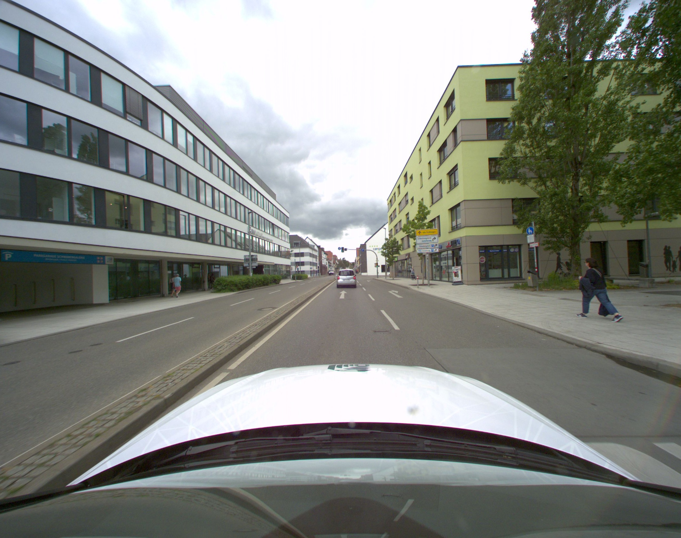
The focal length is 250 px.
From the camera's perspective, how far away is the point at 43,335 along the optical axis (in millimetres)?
7546

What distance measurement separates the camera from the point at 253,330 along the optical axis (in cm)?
601

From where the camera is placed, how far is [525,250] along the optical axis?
1827 cm

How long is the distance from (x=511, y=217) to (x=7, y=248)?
1069 inches

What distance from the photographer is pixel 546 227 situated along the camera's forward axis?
13.6 metres

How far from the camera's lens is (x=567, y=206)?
13.1m

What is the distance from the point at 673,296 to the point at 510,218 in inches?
358

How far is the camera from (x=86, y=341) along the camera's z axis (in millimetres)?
6435

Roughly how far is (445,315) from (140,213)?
80.4 feet

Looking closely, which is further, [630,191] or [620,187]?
[630,191]

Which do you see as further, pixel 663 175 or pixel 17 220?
pixel 17 220

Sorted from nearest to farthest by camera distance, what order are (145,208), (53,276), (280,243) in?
(53,276)
(145,208)
(280,243)

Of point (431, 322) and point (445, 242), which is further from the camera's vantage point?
point (445, 242)

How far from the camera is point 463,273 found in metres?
18.9

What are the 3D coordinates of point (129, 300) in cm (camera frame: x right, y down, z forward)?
(-1436, 218, 1694)

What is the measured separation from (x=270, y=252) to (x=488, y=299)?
3885cm

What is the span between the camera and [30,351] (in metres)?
5.71

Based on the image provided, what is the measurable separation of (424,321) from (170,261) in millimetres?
22500

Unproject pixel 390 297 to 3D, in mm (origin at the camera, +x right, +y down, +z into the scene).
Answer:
(2490, 1640, 14188)

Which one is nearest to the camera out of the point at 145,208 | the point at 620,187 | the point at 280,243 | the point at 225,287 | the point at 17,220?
the point at 620,187

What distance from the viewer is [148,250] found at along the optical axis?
15.5 m

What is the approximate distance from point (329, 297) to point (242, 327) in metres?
7.78

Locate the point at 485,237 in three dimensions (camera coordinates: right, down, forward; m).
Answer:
(10.06, -2.10, 18.28)
